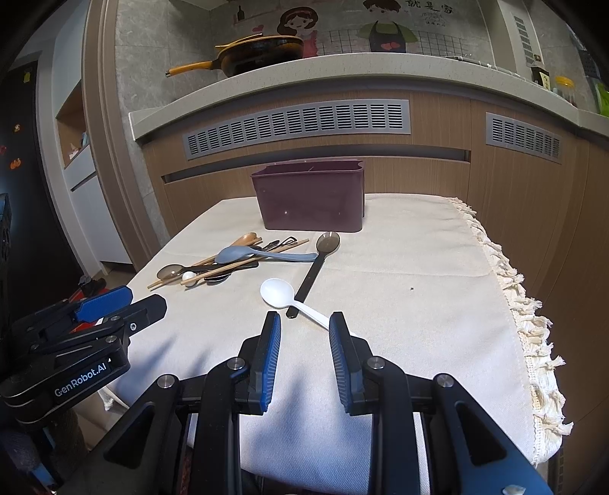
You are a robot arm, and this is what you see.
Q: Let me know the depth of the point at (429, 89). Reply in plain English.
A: Close to 35 centimetres.
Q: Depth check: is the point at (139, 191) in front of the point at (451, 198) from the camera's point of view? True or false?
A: False.
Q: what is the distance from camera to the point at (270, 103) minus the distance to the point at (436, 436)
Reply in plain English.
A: 41 centimetres behind.
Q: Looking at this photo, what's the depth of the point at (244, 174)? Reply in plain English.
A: It's 57 centimetres away.
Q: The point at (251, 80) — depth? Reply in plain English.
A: Around 41 centimetres.
